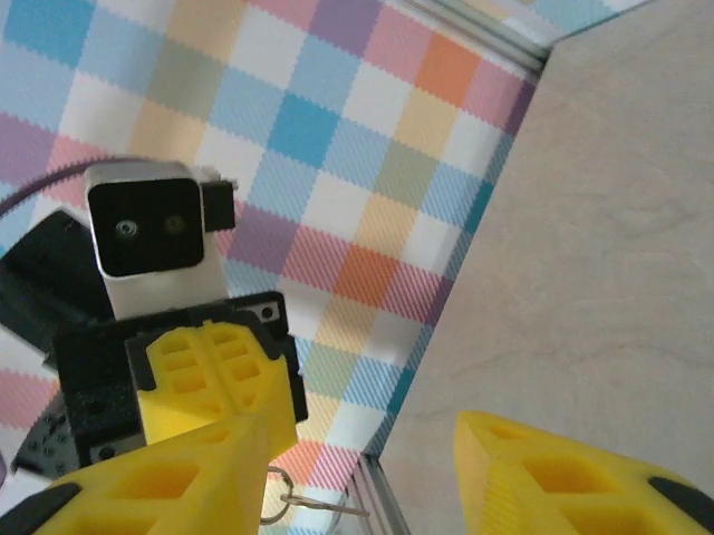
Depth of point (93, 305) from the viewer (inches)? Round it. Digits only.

9

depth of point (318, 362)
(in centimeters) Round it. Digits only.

74

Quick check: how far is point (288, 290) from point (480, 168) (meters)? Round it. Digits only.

0.38

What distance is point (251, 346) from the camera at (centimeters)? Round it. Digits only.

17

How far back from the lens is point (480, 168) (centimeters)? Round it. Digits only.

73

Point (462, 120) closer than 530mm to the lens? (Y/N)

N.

